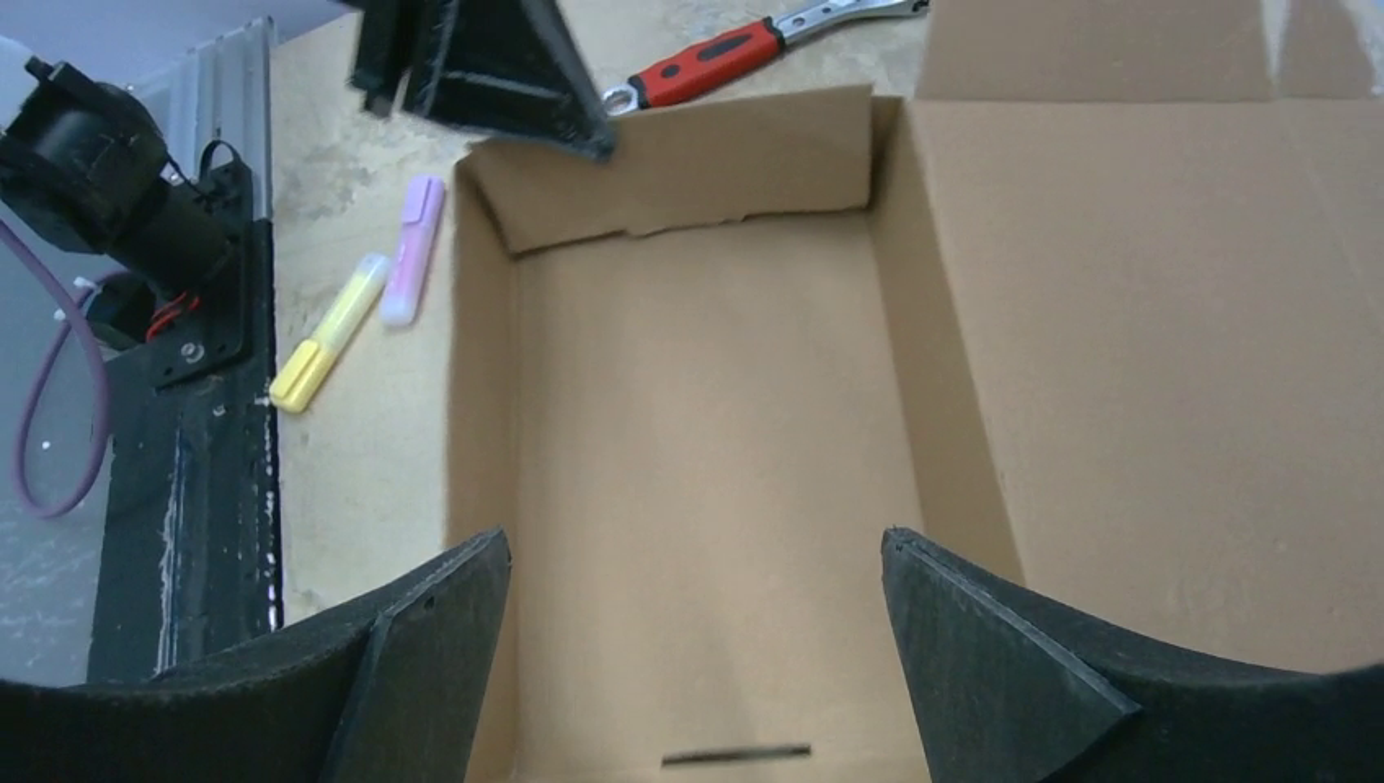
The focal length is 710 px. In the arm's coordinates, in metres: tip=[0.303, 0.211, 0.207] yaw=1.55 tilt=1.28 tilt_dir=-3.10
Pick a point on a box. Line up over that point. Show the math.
Box: pixel (973, 314)
Going straight down, the gripper lands at: (789, 645)
Error right in the image ≈ 0.085 m
Error up in the image ≈ 0.106 m
Image right, in the arm's axes = (cos(yaw), sin(yaw)) = (cos(1.55), sin(1.55)) = (0.021, 1.000)
Image up, in the arm's axes = (-sin(yaw), cos(yaw)) = (-1.000, 0.021)
Move = error right × image right + error up × image up = 0.085 × (0.021, 1.000) + 0.106 × (-1.000, 0.021) = (-0.104, 0.087) m
New position = tip + move = (0.303, 0.211) + (-0.104, 0.087) = (0.199, 0.298) m
Length of the move = √((-0.104)² + 0.087²) = 0.136 m
Lined up before moving (within 0.02 m)? 0.136 ≥ 0.02, so no
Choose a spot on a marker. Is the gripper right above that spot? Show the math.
Marker: pixel (301, 379)
Going straight down, the gripper lands at: (789, 645)
Error right in the image ≈ -0.296 m
Error up in the image ≈ 0.166 m
Image right, in the arm's axes = (cos(yaw), sin(yaw)) = (cos(1.55), sin(1.55)) = (0.021, 1.000)
Image up, in the arm's axes = (-sin(yaw), cos(yaw)) = (-1.000, 0.021)
Move = error right × image right + error up × image up = -0.296 × (0.021, 1.000) + 0.166 × (-1.000, 0.021) = (-0.172, -0.293) m
New position = tip + move = (0.303, 0.211) + (-0.172, -0.293) = (0.131, -0.082) m
Length of the move = √((-0.172)² + (-0.293)²) = 0.340 m
Lined up (within 0.02 m)? 0.340 ≥ 0.02, so no
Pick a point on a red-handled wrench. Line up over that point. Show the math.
Red-handled wrench: pixel (723, 57)
Going straight down, the gripper lands at: (789, 645)
Error right in the image ≈ -0.023 m
Error up in the image ≈ 0.380 m
Image right, in the arm's axes = (cos(yaw), sin(yaw)) = (cos(1.55), sin(1.55)) = (0.021, 1.000)
Image up, in the arm's axes = (-sin(yaw), cos(yaw)) = (-1.000, 0.021)
Move = error right × image right + error up × image up = -0.023 × (0.021, 1.000) + 0.380 × (-1.000, 0.021) = (-0.380, -0.015) m
New position = tip + move = (0.303, 0.211) + (-0.380, -0.015) = (-0.077, 0.196) m
Length of the move = √((-0.380)² + (-0.015)²) = 0.380 m
Lined up before moving (within 0.02 m)? 0.380 ≥ 0.02, so no
